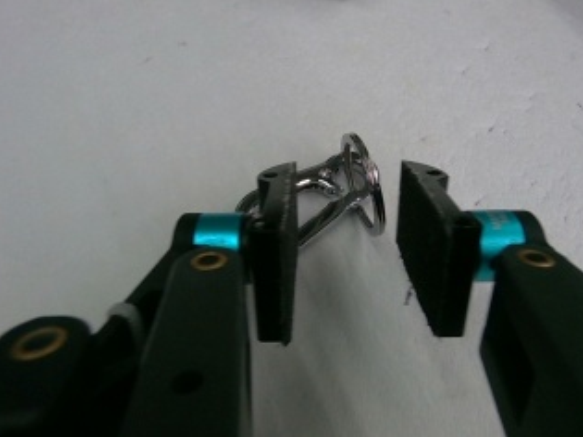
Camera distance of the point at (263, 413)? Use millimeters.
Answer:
100 millimetres
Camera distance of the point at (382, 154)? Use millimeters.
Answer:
134 millimetres
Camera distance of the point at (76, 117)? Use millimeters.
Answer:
132 millimetres
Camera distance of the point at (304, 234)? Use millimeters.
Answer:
118 millimetres
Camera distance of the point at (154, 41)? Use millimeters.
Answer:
149 millimetres
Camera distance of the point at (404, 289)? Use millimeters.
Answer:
115 millimetres
